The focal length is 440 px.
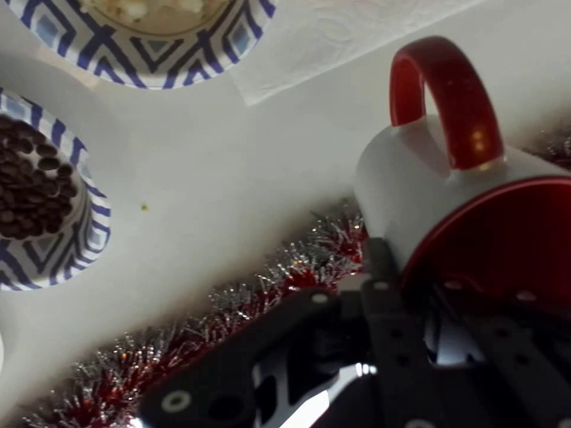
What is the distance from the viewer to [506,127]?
32.3cm

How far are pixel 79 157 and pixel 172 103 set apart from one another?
0.07m

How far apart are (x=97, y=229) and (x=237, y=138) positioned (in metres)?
0.11

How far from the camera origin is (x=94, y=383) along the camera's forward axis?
0.40m

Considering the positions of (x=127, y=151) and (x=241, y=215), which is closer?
(x=127, y=151)

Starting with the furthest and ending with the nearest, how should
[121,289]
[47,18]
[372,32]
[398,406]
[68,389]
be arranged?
[68,389], [121,289], [372,32], [47,18], [398,406]

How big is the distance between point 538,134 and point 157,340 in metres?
0.36

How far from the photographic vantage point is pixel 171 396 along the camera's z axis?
0.09 m

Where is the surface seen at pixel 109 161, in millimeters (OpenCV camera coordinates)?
(-124, -37, 319)

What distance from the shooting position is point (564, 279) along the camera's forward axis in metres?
0.16

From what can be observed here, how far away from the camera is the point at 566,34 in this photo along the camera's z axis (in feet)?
0.94

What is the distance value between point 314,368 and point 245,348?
3.0cm

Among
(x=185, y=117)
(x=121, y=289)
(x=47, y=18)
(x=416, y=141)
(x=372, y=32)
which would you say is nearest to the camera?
(x=416, y=141)

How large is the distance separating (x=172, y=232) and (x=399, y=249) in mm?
247

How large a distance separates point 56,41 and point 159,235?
0.16 meters

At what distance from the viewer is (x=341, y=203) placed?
13.75 inches

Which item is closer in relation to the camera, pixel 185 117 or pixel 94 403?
pixel 185 117

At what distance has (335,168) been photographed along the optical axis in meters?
0.33

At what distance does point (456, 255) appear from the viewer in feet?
0.63

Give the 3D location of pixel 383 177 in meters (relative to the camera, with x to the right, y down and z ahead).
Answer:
(0.039, -0.014, 0.170)

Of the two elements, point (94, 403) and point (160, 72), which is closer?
point (160, 72)

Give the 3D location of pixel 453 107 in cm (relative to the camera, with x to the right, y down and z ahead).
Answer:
(5.2, -3.3, 13.3)

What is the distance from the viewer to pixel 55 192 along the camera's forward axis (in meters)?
0.32
